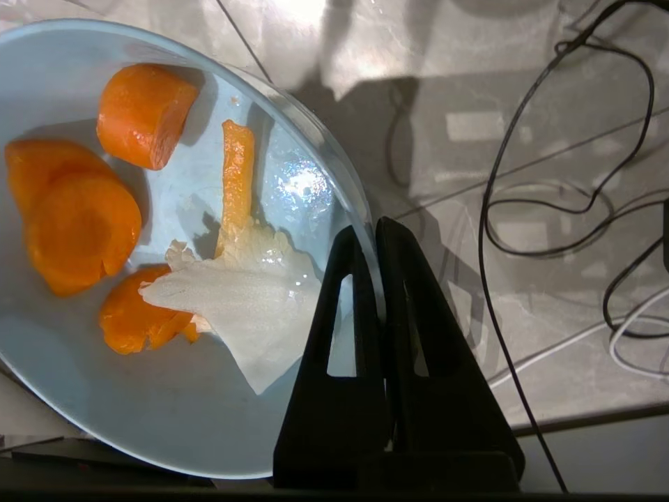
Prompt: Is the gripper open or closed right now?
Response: The gripper looks closed or nearly so, with its two jaws close together at the rim.

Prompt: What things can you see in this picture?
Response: Light blue bowl, orange food pieces, pale leafy piece, black gripper, black and white cables, tiled floor

Prompt: Looking at this photo, what's the depth of the spot at pixel (15, 183)? Round it.
Response: 5 in

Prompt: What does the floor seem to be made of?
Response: Shiny stone or ceramic tiles

Prompt: Find the distance between the scraps at (78, 216) and the camera. Round it.
Response: 5 in

Prompt: What is the depth value of the spot at pixel (553, 169)? Round it.
Response: 22 in

Prompt: What's the range from the camera to the spot at pixel (626, 119)? Round it.
Response: 20 in

